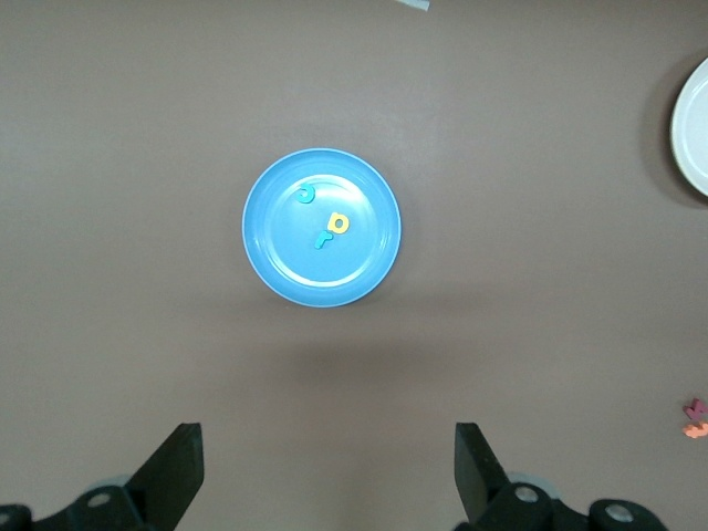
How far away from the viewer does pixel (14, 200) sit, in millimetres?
558 mm.
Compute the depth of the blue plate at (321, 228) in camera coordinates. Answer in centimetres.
55.2 cm.
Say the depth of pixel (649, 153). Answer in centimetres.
53.7 cm.
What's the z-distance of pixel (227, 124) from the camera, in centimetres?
53.9 cm.
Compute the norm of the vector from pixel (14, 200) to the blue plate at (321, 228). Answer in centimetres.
40.5 cm.
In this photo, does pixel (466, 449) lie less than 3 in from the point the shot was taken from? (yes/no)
No.
